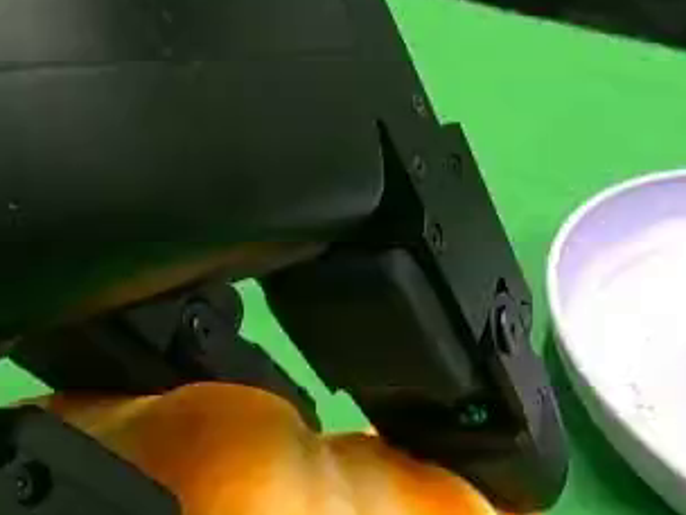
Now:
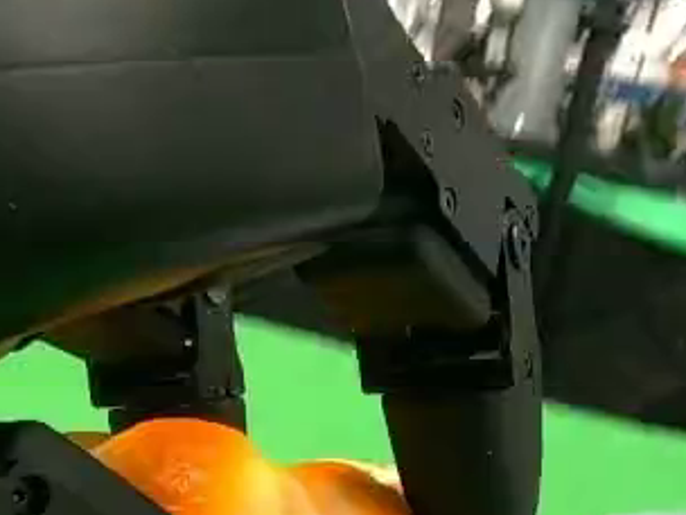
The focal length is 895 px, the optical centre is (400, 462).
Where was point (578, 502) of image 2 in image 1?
[607, 149]
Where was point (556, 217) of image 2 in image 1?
out of view
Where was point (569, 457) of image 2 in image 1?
[604, 96]
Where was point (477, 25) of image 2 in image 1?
out of view
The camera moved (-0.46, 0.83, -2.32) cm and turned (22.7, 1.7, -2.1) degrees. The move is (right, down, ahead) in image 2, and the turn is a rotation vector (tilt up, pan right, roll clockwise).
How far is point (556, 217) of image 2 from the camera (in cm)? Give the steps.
Match in image 1: out of view, so can't triangulate
Depth by eye ≈ 89.1 cm
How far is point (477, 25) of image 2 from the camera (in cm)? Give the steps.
Match in image 1: out of view, so can't triangulate
Depth by eye ≈ 158.1 cm
